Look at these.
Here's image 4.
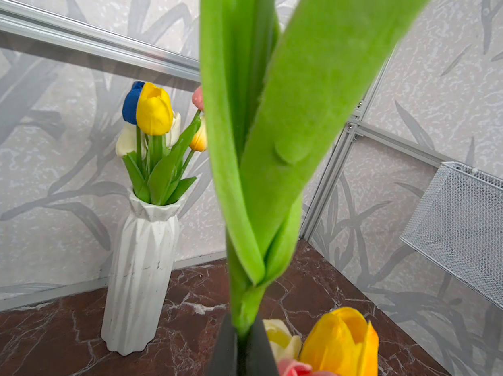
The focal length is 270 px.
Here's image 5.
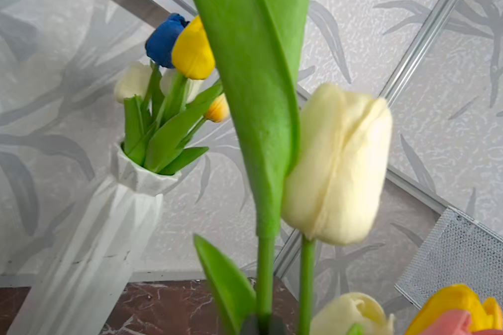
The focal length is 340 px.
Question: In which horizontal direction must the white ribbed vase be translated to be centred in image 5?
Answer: right

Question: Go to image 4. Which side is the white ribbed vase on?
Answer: left

